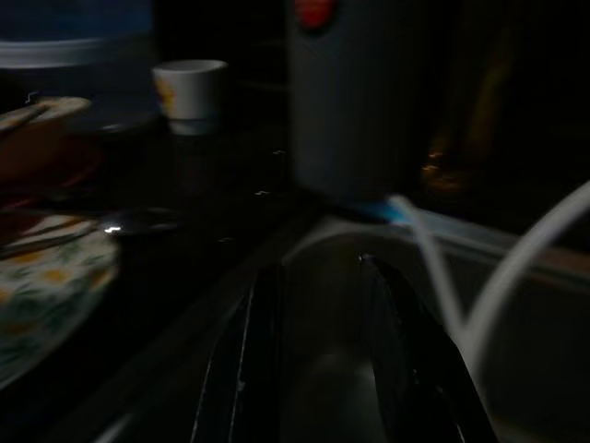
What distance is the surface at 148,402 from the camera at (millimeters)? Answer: 212 mm
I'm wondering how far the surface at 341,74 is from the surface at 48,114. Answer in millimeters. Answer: 273 mm
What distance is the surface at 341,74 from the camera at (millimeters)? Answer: 278 mm
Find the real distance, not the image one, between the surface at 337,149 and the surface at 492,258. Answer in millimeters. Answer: 152 mm
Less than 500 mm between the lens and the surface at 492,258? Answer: Yes
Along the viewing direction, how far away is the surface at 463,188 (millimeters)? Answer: 334 mm
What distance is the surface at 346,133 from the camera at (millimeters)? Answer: 305 mm
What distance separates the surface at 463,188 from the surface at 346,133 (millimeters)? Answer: 121 mm
